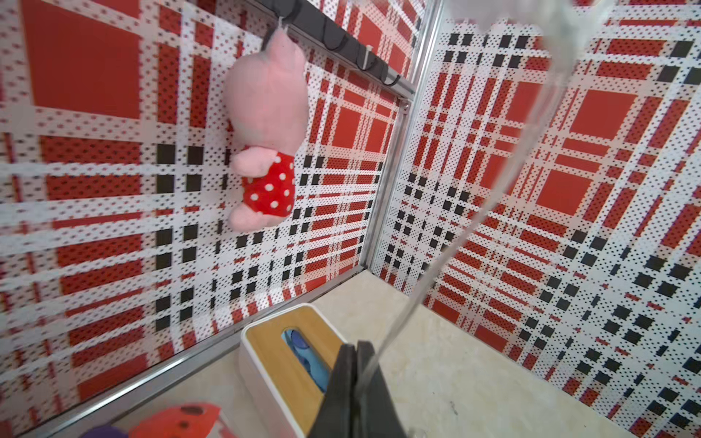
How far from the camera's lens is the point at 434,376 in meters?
0.436

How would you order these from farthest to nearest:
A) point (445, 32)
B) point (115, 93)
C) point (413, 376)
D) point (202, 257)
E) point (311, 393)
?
point (445, 32), point (413, 376), point (202, 257), point (311, 393), point (115, 93)

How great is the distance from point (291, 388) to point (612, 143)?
0.648m

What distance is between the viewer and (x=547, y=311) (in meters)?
0.536

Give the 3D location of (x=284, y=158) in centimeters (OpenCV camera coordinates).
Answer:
(-8.1, -6.3, 28.9)

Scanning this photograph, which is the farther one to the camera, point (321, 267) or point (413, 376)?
point (321, 267)

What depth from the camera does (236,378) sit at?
0.348 m

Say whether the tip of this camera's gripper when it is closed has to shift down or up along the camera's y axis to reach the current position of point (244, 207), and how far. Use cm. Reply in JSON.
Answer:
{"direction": "up", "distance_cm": 6.0}

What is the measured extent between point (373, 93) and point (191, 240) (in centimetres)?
42.3

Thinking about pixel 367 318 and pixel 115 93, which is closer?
pixel 115 93

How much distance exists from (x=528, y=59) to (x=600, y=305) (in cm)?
48.2

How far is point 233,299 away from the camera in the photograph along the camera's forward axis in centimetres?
45.1

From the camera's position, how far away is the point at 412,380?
0.416 m

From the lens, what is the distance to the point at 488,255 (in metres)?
0.588

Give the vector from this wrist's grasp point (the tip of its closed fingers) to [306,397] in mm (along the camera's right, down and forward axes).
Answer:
(-56, 149, 194)

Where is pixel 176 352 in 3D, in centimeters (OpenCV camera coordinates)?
(-27.4, 19.6, 37.9)

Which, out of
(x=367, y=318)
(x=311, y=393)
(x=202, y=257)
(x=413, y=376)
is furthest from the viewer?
(x=367, y=318)

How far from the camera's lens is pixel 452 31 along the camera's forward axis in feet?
1.862

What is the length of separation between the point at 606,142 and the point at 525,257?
0.245 m

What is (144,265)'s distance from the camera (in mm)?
308

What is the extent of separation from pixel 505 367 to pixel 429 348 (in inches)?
6.30

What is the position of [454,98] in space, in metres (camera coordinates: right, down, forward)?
(0.237, -0.261, 0.584)

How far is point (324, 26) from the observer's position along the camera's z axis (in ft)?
1.051

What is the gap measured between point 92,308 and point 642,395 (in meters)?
0.899

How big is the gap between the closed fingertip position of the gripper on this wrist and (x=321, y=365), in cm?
28.0

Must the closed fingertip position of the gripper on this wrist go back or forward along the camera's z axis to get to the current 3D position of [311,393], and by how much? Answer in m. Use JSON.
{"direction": "forward", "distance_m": 0.200}

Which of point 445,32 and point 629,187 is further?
point 445,32
